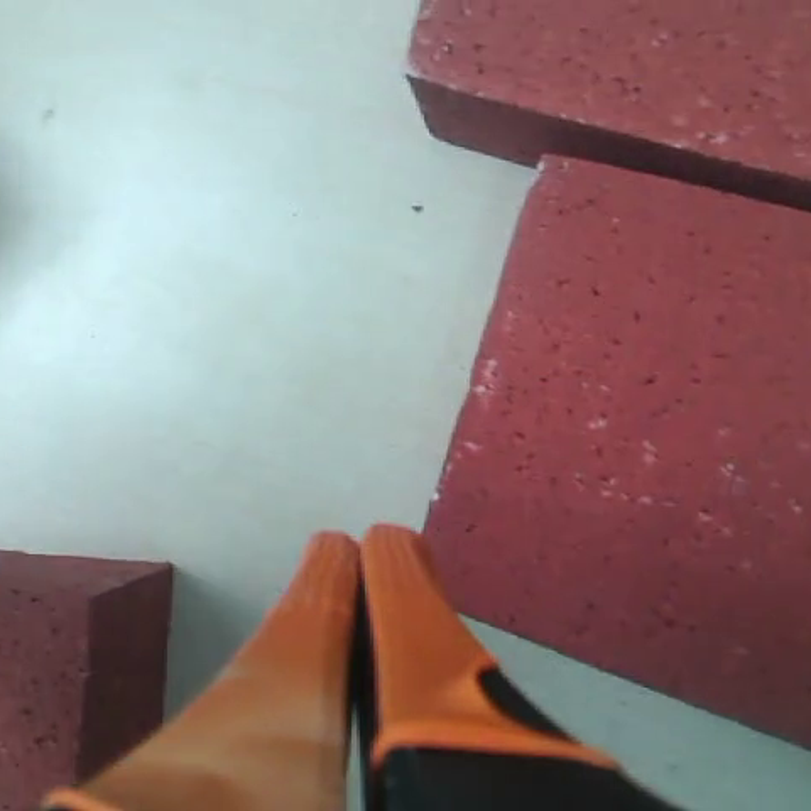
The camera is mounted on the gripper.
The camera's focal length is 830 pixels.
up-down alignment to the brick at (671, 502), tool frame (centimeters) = down by 3.0
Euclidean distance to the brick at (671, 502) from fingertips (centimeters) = 11.3
